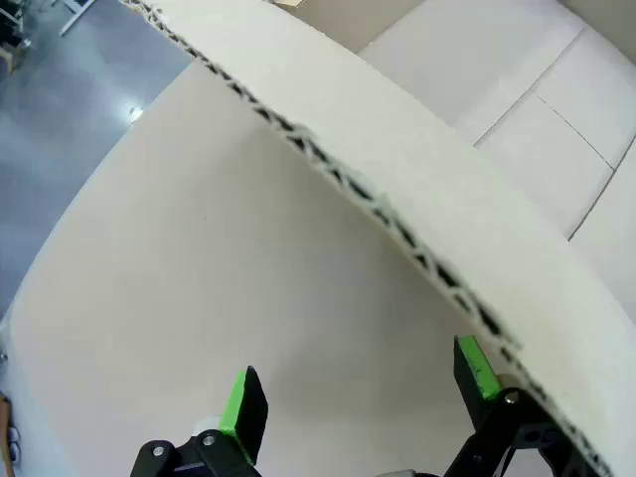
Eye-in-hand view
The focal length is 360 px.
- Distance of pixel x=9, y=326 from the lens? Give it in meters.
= 0.344
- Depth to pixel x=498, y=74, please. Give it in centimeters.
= 24.2
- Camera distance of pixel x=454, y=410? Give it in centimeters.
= 22.0
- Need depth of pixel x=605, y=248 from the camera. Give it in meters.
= 0.206
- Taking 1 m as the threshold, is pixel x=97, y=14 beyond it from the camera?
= Yes.
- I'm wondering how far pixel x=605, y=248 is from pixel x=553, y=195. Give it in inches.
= 2.4
